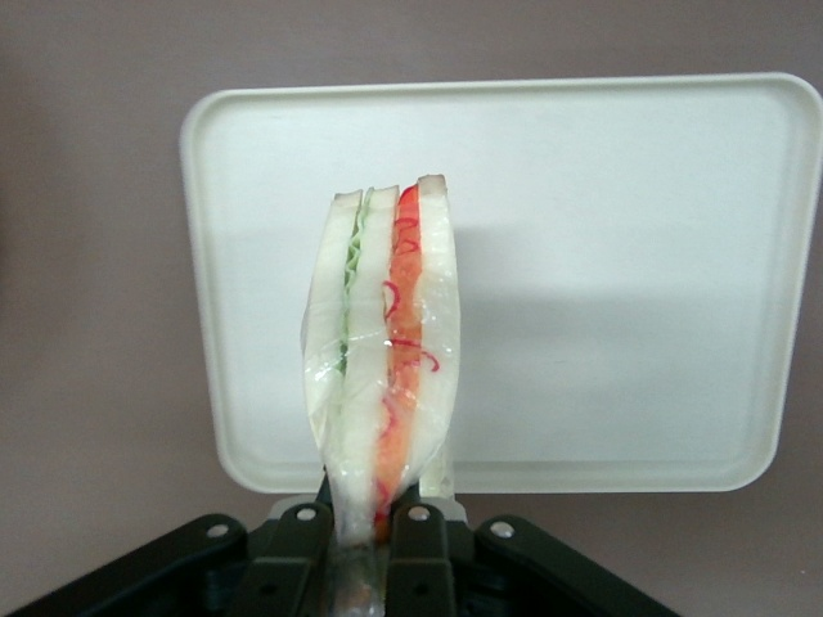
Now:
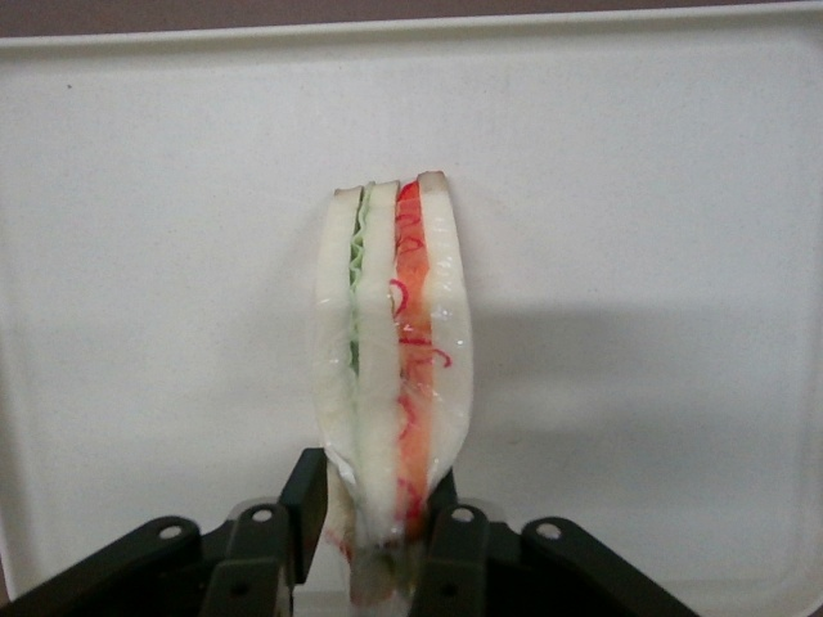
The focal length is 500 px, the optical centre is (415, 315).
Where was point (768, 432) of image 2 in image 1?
[732, 360]
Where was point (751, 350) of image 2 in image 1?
[724, 304]
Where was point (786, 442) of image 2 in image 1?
[744, 367]
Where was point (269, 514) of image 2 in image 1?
on the gripper
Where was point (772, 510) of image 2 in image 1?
[732, 414]
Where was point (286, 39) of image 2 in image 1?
[423, 89]
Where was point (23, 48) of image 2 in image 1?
[252, 93]
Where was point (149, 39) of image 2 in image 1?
[333, 87]
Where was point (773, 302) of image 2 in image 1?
[740, 272]
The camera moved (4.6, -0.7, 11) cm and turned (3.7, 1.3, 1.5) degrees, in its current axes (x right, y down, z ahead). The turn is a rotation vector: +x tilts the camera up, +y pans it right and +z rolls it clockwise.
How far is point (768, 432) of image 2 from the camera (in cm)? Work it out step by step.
Same point in image 1: (732, 360)
Lens distortion: small
Without the rotation = (732, 360) rotated by (-3.7, -1.3, -1.5) degrees = (720, 384)
Disparity in x = 720 − 768 = -48 px
Pixels from centre = 720 − 415 = 305 px
Depth = (focal length × move right − pixels from centre × move ahead) / disparity = (500 × 4.6 − 305 × 11) / (-48) = (2300 − 3355) / (-48) = -1055 / (-48) = 22.0 cm
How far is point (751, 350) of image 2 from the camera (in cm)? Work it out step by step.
Same point in image 1: (724, 304)
Lens distortion: small
Without the rotation = (724, 304) rotated by (-3.7, -1.3, -1.5) degrees = (709, 328)
Disparity in x = 709 − 751 = -42 px
Pixels from centre = 709 − 415 = 294 px
Depth = (focal length × move right − pixels from centre × move ahead) / disparity = (500 × 4.6 − 294 × 11) / (-42) = (2300 − 3234) / (-42) = -934 / (-42) = 22.2 cm
